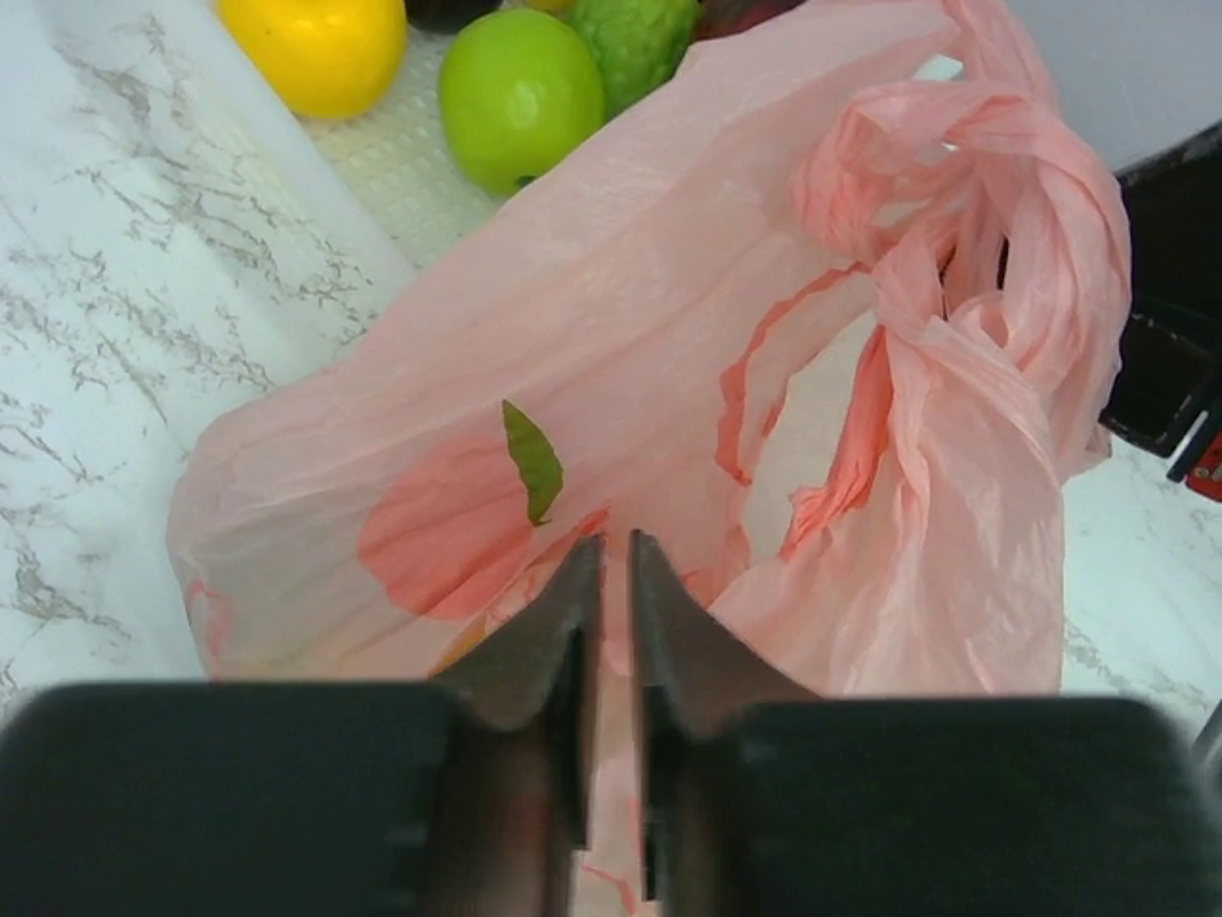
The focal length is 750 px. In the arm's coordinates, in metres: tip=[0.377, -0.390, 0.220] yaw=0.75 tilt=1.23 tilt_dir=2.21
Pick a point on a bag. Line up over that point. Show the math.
Bag: pixel (583, 373)
Spot straight below the gripper: (484, 647)
Offset right in the image ≈ 0.007 m
Offset up in the image ≈ 0.067 m
Image right, in the arm's axes = (cos(yaw), sin(yaw)) = (cos(0.75), sin(0.75)) = (0.732, 0.682)
Image up, in the arm's axes = (-sin(yaw), cos(yaw)) = (-0.682, 0.732)
Move = offset right × image right + offset up × image up = 0.007 × (0.732, 0.682) + 0.067 × (-0.682, 0.732) = (-0.041, 0.054) m
Target = tip + move = (0.377, -0.390) + (-0.041, 0.054) = (0.336, -0.336) m
Distance to move = √((-0.041)² + 0.054²) = 0.068 m
Lined up before the move (within 0.02 m)? 0.068 ≥ 0.02, so no
